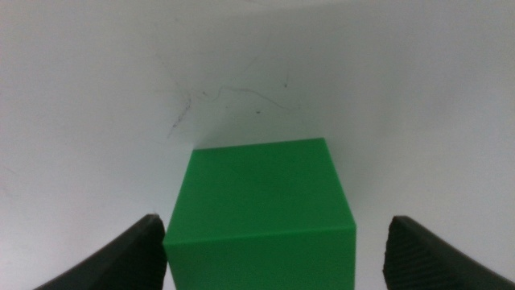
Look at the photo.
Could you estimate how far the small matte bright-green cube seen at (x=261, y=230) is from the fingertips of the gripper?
1.3 inches.
